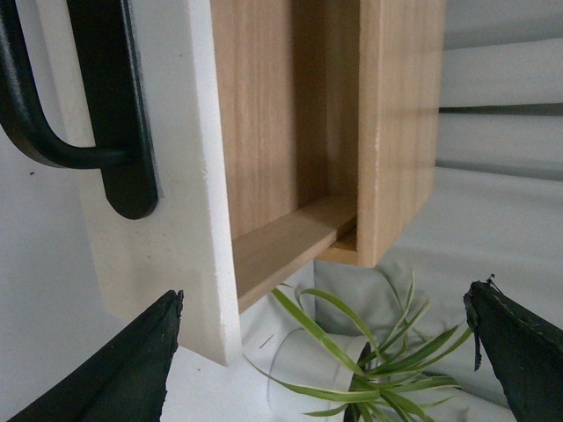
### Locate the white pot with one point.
(299, 370)

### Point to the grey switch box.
I don't see a grey switch box.

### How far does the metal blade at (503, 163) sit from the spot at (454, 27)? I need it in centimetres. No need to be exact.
I'd need a view that shows the metal blade, and this one doesn't.

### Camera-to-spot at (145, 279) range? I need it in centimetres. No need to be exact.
14 centimetres

